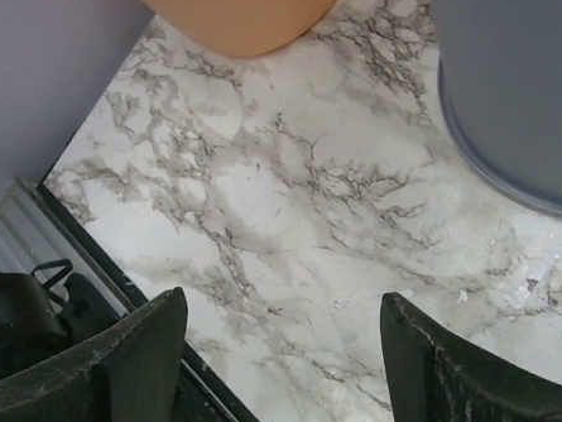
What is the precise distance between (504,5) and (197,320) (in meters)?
0.351

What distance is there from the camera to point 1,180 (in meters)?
0.639

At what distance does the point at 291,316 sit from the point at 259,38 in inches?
9.68

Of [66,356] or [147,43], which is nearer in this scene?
[66,356]

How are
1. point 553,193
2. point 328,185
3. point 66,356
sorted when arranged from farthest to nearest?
point 328,185 > point 553,193 > point 66,356

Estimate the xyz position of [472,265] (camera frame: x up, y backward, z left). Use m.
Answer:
(-0.040, -0.350, -0.139)

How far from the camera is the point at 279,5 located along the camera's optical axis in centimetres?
41.9

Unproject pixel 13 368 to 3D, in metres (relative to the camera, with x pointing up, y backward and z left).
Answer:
(-0.117, -0.366, 0.199)

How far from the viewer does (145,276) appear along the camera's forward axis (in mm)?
497

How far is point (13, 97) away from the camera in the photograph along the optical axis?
0.599 metres

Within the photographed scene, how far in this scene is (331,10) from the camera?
485 millimetres

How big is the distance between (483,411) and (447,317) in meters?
0.301

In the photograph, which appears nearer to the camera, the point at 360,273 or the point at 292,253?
the point at 360,273

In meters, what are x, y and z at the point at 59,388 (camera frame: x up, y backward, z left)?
(-0.029, -0.079, 0.036)

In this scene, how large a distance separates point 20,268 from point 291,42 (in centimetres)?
40.8

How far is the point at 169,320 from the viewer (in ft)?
0.441

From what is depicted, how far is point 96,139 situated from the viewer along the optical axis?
1.965ft

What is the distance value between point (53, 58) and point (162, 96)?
0.505 ft

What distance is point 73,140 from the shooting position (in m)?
0.619

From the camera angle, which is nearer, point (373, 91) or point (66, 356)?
point (66, 356)

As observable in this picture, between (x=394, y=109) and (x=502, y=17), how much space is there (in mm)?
209

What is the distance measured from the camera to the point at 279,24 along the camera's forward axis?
43.7 cm

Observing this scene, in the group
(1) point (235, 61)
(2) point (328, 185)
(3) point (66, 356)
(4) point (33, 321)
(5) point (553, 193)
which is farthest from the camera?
(1) point (235, 61)
